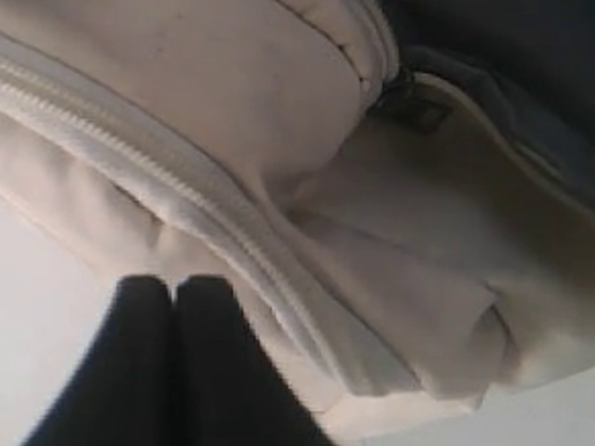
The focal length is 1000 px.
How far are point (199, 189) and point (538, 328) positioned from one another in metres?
0.12

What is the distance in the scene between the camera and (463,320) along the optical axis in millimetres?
237

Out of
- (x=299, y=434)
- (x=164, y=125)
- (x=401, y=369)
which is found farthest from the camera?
(x=401, y=369)

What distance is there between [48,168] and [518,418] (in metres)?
0.22

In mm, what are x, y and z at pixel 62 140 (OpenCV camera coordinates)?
(-42, -14, 178)

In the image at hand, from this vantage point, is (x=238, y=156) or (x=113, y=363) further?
(x=238, y=156)

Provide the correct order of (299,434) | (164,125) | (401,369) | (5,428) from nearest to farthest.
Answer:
(299,434) → (164,125) → (401,369) → (5,428)

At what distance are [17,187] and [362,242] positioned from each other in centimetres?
7.6

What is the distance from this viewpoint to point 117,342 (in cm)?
9.9

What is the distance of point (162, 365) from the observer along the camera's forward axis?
9.5 centimetres

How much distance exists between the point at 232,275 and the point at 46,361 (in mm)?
207

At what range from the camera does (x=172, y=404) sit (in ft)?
0.30

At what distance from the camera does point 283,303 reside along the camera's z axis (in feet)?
0.62

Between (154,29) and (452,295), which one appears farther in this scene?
(452,295)

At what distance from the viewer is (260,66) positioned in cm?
20.3

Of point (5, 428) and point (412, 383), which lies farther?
point (5, 428)

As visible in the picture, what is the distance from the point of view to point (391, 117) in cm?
27.5

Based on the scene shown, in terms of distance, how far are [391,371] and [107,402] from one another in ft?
0.44

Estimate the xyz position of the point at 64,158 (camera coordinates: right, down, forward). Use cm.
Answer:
(-4.2, -1.1, 18.1)

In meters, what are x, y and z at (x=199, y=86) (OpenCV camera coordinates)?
(-0.019, -0.026, 0.193)

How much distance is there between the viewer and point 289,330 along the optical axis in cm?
19.3

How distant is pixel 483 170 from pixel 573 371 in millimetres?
60

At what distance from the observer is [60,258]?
376mm
